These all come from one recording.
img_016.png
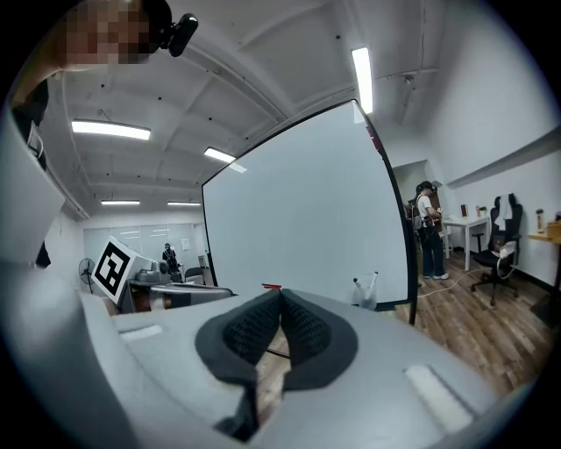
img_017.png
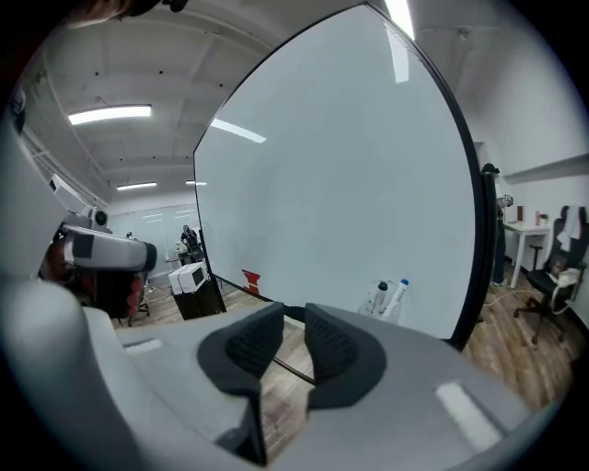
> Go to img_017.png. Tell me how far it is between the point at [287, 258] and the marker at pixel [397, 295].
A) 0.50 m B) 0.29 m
B
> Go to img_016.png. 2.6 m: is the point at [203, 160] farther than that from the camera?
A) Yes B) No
A
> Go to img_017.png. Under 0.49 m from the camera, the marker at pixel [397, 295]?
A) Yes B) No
A
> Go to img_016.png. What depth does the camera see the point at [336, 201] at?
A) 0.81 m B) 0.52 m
B
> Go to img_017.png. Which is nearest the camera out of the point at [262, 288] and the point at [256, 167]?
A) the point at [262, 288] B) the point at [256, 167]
B
